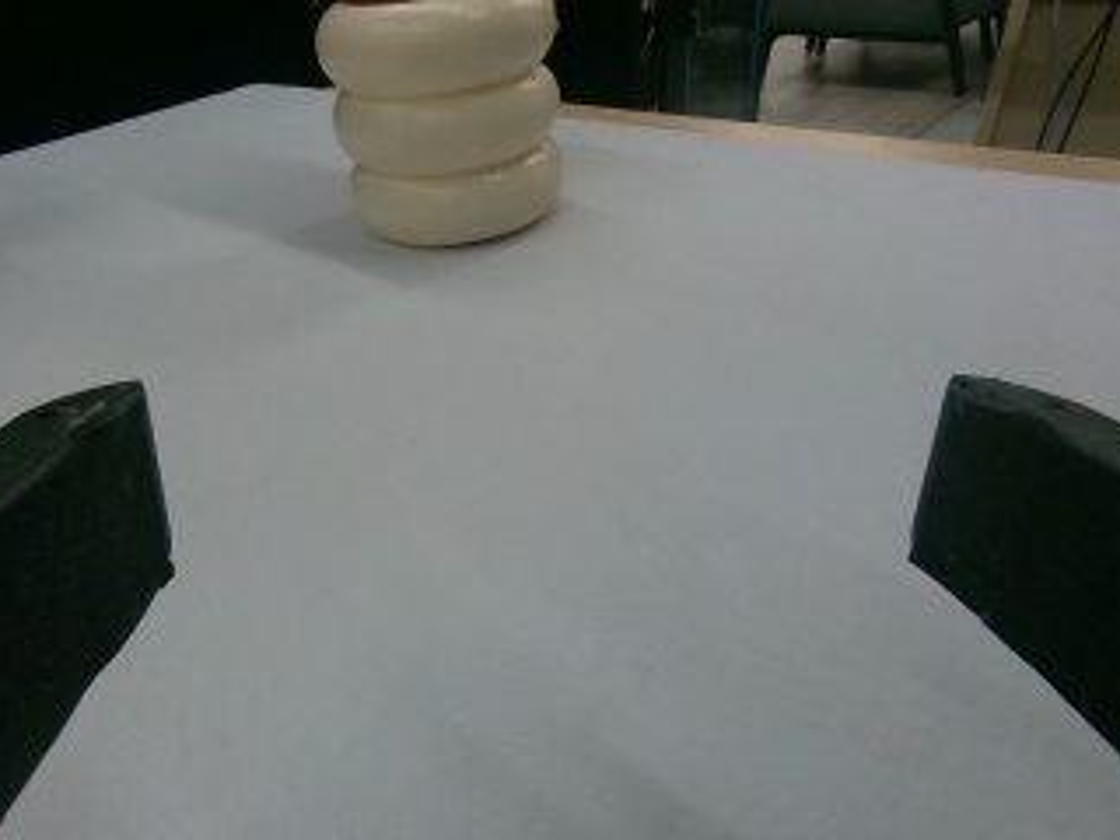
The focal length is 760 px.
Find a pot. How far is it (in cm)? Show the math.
Position in the image: (449, 117)
Opposite edges: (333, 126), (554, 117)
Apparent size = sqrt((554 - 333)^2 + (126 - 117)^2) = 221 px
Actual size: about 9.6 cm
Depth = focal length * actual size / apparent size = 760 * 9.6 / 221 = 33.0 cm
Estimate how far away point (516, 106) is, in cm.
31.5
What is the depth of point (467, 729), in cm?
15.0
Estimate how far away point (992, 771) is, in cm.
13.2
